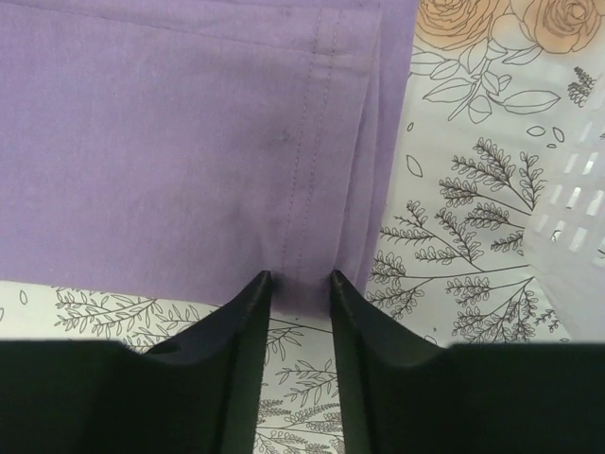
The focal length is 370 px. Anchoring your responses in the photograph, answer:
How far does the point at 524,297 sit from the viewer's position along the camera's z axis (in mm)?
156

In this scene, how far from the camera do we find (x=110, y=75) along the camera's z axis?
0.135 m

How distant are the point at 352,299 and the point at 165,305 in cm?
8.9

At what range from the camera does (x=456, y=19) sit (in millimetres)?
130

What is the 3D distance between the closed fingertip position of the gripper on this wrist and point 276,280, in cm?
1.0

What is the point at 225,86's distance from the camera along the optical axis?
0.135 m

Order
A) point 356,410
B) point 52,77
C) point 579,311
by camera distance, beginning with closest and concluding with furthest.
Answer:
point 356,410, point 52,77, point 579,311

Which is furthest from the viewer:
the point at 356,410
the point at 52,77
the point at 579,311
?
the point at 579,311

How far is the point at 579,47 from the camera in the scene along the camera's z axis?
0.131 metres

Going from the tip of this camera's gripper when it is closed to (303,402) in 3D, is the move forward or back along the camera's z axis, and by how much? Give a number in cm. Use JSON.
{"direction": "forward", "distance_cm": 2.2}

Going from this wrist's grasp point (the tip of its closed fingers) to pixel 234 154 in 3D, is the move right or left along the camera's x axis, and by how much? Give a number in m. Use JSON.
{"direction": "left", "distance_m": 0.025}

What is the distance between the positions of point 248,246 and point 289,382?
6.7 centimetres

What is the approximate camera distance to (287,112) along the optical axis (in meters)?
0.137

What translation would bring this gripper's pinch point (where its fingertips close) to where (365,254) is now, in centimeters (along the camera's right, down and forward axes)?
(2.7, -0.9, 0.3)

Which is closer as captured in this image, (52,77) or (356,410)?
(356,410)

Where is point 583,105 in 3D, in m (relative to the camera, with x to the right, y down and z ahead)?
(0.104, -0.047, 0.136)

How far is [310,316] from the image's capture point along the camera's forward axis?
15.9 centimetres

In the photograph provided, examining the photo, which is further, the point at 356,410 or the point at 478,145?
the point at 478,145

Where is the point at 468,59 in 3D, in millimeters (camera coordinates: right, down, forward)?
(60, -62, 133)

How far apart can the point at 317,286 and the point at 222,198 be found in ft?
0.172

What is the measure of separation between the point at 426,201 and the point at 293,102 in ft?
0.210

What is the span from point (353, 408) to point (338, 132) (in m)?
0.097

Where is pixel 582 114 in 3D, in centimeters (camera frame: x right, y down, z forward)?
(10.4, -4.3, 13.7)

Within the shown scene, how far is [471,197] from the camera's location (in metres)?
0.146

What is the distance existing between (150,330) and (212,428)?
0.114 meters

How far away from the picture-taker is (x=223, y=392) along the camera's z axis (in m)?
0.061

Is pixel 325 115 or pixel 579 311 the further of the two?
pixel 579 311
